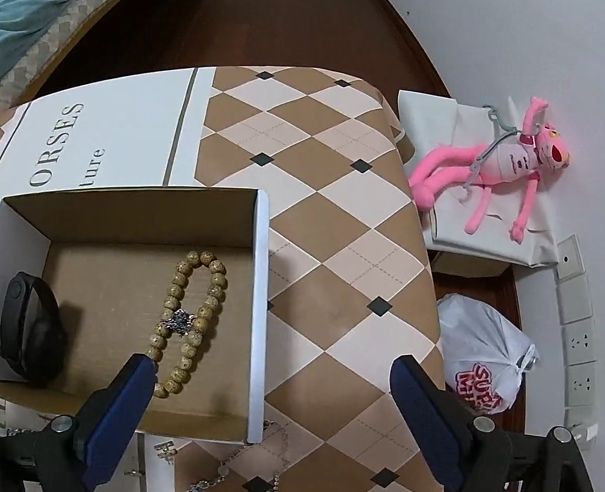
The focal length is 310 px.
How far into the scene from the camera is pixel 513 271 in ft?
2.205

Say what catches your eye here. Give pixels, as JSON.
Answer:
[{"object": "thinner chain", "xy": [243, 485]}, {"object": "black band", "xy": [29, 327]}]

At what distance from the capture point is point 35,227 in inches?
6.55

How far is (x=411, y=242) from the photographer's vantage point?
9.22 inches

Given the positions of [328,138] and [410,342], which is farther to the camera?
[328,138]

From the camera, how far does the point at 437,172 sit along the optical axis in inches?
22.49

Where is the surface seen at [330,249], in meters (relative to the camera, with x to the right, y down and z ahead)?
(0.020, 0.002, 0.223)

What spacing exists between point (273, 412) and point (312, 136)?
0.220 meters

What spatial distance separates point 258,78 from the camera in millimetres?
292

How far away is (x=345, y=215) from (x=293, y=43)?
3.778ft

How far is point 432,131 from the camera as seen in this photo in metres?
0.644

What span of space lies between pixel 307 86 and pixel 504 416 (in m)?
0.822

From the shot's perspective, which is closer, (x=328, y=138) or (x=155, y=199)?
(x=155, y=199)

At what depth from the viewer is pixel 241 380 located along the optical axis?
176 millimetres

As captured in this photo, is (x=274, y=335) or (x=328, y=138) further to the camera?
(x=328, y=138)

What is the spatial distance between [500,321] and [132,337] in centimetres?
62.4

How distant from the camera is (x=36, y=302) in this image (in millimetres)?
138

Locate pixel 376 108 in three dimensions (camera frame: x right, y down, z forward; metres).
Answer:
(0.077, -0.141, 0.296)
